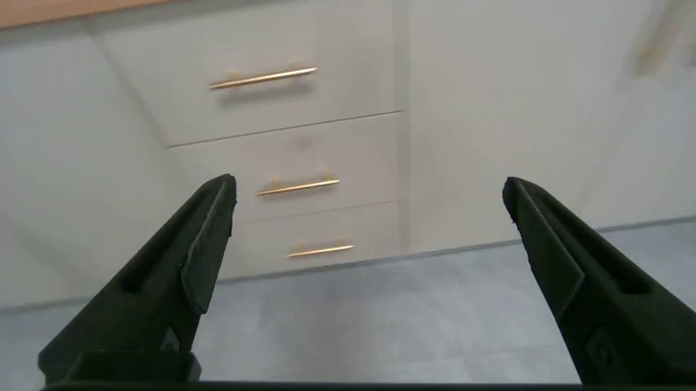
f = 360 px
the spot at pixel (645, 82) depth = 64.9 cm
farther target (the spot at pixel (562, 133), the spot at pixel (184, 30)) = the spot at pixel (562, 133)
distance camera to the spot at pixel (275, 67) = 55.0 cm
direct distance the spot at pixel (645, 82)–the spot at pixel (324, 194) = 64.8 cm
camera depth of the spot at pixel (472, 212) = 89.4 cm
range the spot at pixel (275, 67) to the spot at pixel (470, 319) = 75.1 cm
